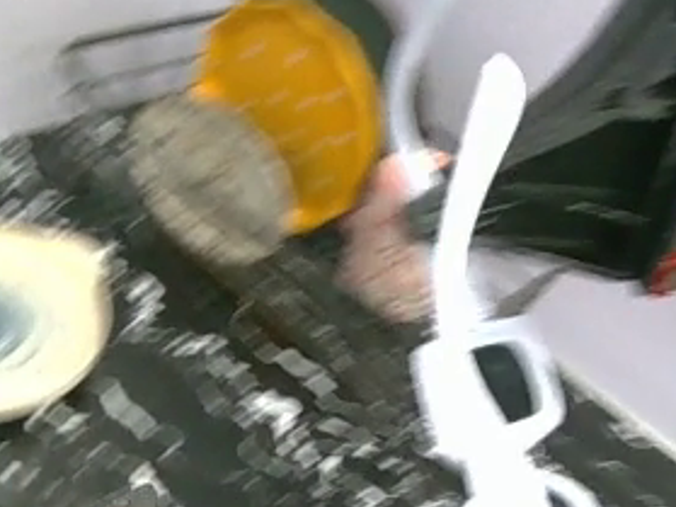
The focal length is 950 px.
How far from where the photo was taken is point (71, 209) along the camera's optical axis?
0.833 m

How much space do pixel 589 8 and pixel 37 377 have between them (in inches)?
21.14

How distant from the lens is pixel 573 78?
31.1 centimetres

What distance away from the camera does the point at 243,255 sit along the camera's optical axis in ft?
2.619

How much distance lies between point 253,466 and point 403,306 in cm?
20.5

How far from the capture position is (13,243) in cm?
74.3

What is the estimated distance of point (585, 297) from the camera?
35.68 inches

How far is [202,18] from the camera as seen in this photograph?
3.235ft

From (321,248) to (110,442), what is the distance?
0.294m

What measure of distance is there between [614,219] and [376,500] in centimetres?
42.4

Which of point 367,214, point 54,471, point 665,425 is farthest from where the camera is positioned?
point 665,425

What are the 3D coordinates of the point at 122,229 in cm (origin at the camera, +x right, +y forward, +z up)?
(-18.0, 83.3, 1.8)

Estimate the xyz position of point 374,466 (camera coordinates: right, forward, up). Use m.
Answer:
(0.028, 0.708, -0.162)

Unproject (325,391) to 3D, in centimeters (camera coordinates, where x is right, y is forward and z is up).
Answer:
(-0.9, 75.6, -11.1)

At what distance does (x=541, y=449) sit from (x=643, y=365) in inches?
7.00

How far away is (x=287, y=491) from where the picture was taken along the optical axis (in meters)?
0.666

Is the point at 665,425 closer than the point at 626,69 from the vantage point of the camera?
No

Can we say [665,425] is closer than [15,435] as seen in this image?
No

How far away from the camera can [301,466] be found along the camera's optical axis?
689mm

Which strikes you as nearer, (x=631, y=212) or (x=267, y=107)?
(x=631, y=212)

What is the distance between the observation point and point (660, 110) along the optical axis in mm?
288

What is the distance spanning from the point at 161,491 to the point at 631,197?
0.431m

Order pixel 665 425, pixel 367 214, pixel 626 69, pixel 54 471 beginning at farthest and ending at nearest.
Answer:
pixel 665 425 > pixel 367 214 > pixel 54 471 > pixel 626 69
